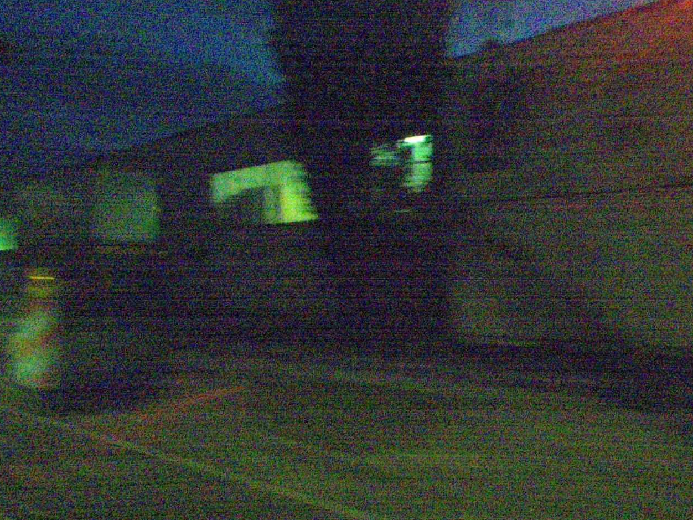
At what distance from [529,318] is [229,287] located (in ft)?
52.2

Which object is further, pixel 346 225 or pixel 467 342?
pixel 346 225

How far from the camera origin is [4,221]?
4139 cm

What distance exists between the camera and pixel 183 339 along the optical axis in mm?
13539

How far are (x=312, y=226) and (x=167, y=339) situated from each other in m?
7.86

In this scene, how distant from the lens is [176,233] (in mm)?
25949

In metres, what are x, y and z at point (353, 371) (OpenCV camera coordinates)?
(0.14, 1.74, 8.84)

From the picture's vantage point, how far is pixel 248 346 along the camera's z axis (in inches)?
474

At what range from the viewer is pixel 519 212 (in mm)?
9637

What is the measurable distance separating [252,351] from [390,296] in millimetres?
7163

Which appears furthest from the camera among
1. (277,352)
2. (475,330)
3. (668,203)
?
(277,352)

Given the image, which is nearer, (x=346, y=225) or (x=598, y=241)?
(x=598, y=241)

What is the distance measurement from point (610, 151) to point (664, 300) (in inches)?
98.4

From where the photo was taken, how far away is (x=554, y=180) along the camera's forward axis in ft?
30.3

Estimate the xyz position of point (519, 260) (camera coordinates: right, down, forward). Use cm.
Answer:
(312, 1, 951)

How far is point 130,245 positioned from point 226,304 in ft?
13.8

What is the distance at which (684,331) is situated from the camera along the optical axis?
7.86 metres

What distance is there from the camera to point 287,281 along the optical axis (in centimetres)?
2088

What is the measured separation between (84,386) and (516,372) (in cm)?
650

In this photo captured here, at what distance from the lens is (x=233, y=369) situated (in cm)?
937

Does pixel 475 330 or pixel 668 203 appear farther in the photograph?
pixel 475 330

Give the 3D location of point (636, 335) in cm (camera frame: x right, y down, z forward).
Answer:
(468, 118, 829)

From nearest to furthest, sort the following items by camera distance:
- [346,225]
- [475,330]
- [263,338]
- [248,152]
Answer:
[475,330], [263,338], [346,225], [248,152]
